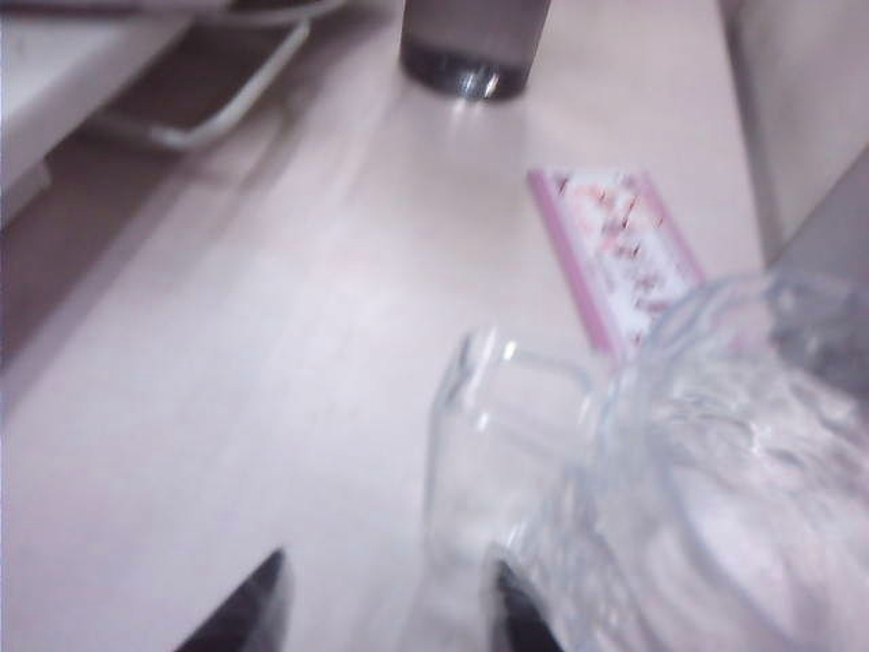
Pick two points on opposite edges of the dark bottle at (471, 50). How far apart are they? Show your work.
Physical size ≈ 6.9 cm
Edges: (401, 50), (537, 50)
Size in the image = 537 - 401 = 136 px
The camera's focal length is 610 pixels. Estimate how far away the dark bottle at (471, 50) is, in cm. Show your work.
Depth = focal length * physical size / size in the image = 610 * 6.9 / 136 = 30.9 cm
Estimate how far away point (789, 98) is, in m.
0.38
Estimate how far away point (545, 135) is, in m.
0.31
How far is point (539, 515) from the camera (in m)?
0.18
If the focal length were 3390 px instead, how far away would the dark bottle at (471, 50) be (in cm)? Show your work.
Depth = focal length * physical size / size in the image = 3390 * 6.9 / 136 = 172.0 cm
